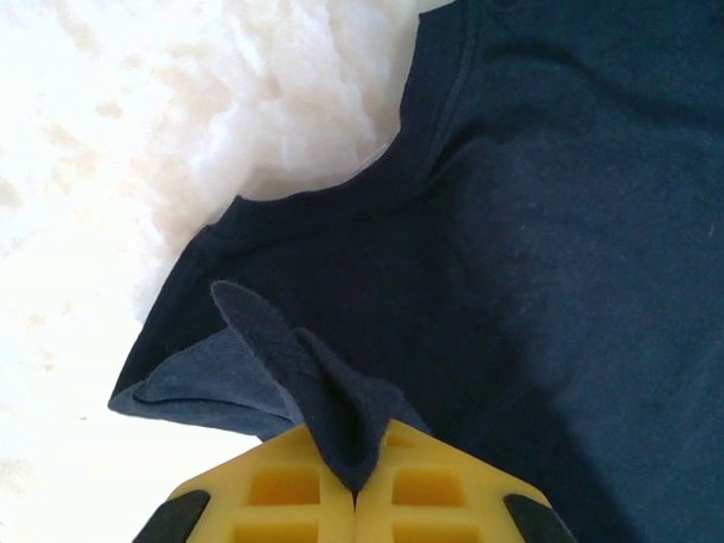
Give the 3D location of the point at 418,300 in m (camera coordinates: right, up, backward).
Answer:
(0.032, -0.017, -0.271)

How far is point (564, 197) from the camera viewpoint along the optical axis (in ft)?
0.894

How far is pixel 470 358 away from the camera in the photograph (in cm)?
28.1

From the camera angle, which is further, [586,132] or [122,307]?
[586,132]

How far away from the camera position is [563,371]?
0.291 metres

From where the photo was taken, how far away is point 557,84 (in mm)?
259

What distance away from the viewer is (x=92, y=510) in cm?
26.4

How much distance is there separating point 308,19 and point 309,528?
0.767 ft

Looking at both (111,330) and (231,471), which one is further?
(111,330)

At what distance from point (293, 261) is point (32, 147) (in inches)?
5.37

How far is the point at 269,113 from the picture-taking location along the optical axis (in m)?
0.237

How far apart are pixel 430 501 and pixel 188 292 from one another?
20.0cm

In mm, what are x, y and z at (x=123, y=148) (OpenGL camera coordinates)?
(-117, 60, -228)

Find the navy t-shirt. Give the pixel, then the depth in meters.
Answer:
[553,280], 0.281 meters

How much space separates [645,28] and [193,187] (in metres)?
0.265

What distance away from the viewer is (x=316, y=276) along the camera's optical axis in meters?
0.257

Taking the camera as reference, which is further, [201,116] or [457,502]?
[201,116]

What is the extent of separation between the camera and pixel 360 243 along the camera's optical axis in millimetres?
261
